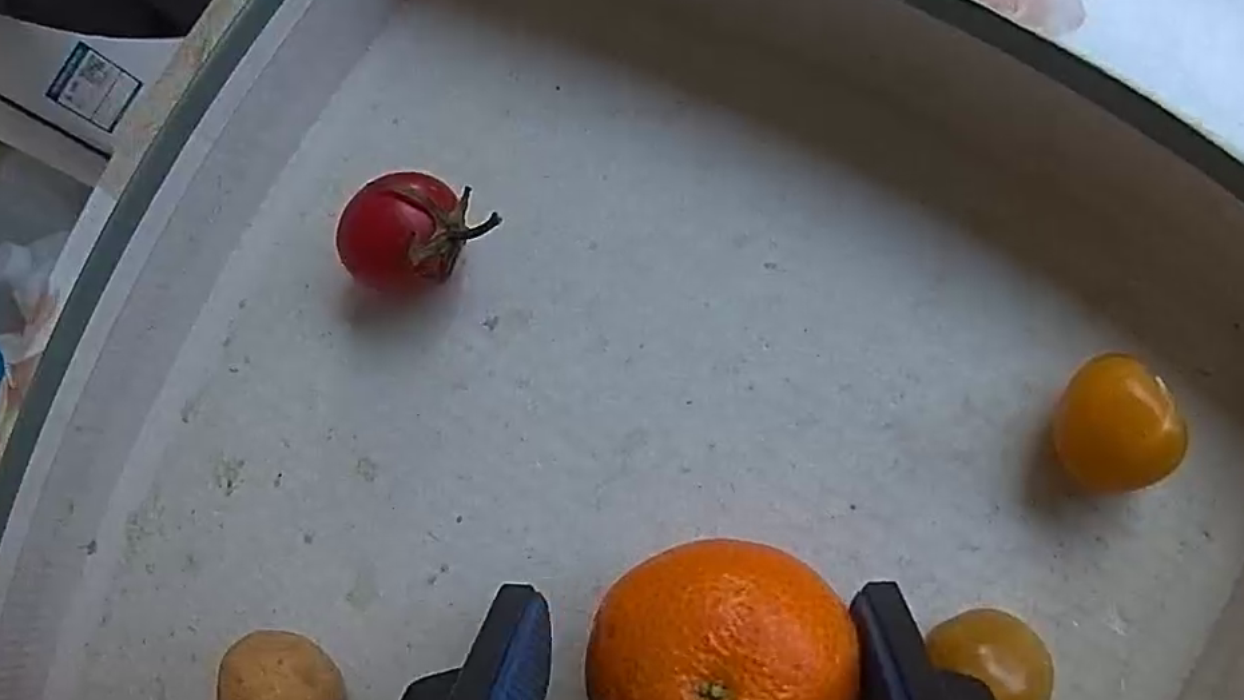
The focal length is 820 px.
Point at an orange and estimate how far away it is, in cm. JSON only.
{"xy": [718, 672], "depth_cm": 9.7}
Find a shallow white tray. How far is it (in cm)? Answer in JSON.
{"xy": [807, 257], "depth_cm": 13.7}
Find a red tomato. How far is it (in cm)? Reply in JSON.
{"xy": [406, 226], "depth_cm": 12.8}
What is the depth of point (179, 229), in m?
0.14
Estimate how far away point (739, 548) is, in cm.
10.9
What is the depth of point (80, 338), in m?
0.13
